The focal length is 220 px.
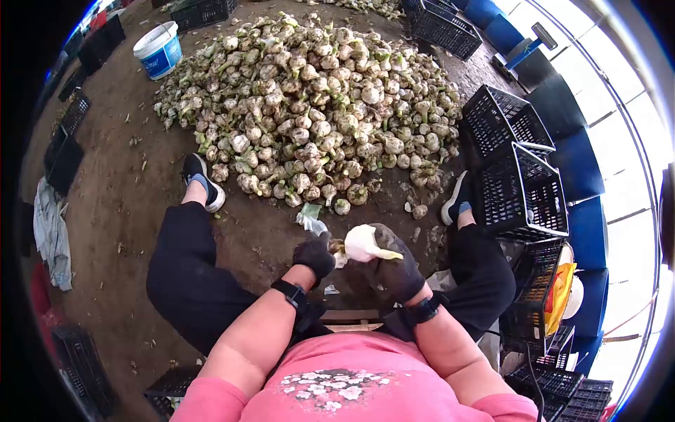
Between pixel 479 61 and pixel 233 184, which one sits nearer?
pixel 233 184

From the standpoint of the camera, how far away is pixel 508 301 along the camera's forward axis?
15.30 inches

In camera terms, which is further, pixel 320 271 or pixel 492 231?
pixel 492 231

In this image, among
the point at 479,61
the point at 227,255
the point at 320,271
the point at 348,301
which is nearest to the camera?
the point at 320,271

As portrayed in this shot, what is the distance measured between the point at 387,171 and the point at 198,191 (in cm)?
61.7

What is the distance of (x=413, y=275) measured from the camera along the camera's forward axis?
0.325 m

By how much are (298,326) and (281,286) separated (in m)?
0.076

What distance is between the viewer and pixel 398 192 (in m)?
0.739

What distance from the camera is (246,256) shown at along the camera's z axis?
592 millimetres

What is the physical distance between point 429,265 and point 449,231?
0.154m

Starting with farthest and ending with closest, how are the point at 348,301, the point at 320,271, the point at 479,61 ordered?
the point at 479,61, the point at 348,301, the point at 320,271

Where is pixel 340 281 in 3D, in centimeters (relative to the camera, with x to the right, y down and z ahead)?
(-2.1, 19.7, 65.5)

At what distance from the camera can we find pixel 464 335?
0.299m

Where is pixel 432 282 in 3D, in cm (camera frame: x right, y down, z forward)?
(28.6, 21.8, 67.3)

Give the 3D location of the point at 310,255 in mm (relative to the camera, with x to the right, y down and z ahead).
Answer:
(-69, 68, 393)

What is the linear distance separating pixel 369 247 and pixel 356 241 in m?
0.024

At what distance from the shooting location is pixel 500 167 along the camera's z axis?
63.2 cm

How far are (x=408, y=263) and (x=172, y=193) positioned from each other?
0.749m

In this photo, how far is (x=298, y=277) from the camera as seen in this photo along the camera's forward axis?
358mm

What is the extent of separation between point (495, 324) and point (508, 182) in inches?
19.64

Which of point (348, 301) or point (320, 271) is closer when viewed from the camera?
point (320, 271)

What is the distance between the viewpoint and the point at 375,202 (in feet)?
2.341

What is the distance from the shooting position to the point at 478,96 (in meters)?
0.675
